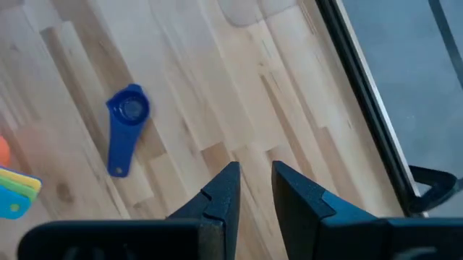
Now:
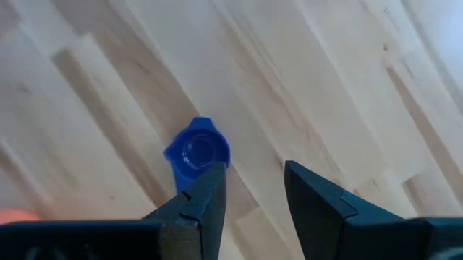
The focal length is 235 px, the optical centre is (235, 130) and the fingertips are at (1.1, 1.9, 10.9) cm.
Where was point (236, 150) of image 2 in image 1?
[155, 109]
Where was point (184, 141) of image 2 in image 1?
[122, 99]
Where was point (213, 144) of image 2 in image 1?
[140, 103]
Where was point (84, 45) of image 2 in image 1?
[64, 27]
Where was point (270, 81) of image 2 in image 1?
[187, 73]
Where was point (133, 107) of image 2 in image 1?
[91, 72]
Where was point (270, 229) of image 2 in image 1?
[172, 170]
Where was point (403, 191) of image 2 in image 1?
[265, 156]
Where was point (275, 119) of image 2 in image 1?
[185, 95]
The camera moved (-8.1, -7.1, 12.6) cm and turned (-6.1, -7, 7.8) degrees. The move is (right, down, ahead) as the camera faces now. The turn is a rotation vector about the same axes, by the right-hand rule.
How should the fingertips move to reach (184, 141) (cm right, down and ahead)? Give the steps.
Match in image 1: (122, 99)
Lens distortion: small
Without the rotation = (122, 99) rotated by (6.1, 7, -7.8) degrees = (149, 89)
Disparity in y = 89 − 141 = -52 px
Pixels from centre = 89 − 130 = -41 px
Depth = (focal length × move down − pixels from centre × move ahead) ÷ disparity = (235 × (-7.1) − (-41) × 12.6) ÷ (-52) = (-1668.5 − (-516.6)) ÷ (-52) = -1151.9 ÷ (-52) = 22.2 cm
Right of the camera = (x − centre x) × depth ÷ focal length = (184 − 235) × 22.2 ÷ 235 = -4.8 cm
Down from the camera = (y − centre y) × depth ÷ focal length = (141 − 130) × 22.2 ÷ 235 = 1.0 cm
Offset = (right, down, depth) − fingertips = (-4.8, 1.0, 22.2) − (1.1, 1.9, 10.9) = (-5.9, -0.9, 11.3) cm
Would closing now pinch that exact spot? no
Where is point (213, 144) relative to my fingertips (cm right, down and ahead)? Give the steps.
Match in image 1: (140, 103)
Lens distortion: small
Without the rotation = (140, 103) rotated by (6.1, 7, -7.8) degrees = (166, 90)
Disparity in y = 90 − 144 = -54 px
Pixels from centre = 90 − 130 = -40 px
Depth = (focal length × move down − pixels from centre × move ahead) ÷ disparity = (235 × (-7.1) − (-40) × 12.6) ÷ (-54) = (-1668.5 − (-504)) ÷ (-54) = -1164.5 ÷ (-54) = 21.6 cm
Right of the camera = (x − centre x) × depth ÷ focal length = (213 − 235) × 21.6 ÷ 235 = -2.0 cm
Down from the camera = (y − centre y) × depth ÷ focal length = (144 − 130) × 21.6 ÷ 235 = 1.3 cm
Offset = (right, down, depth) − fingertips = (-2.0, 1.3, 21.6) − (1.1, 1.9, 10.9) = (-3.1, -0.6, 10.7) cm
Would closing now pinch that exact spot? no
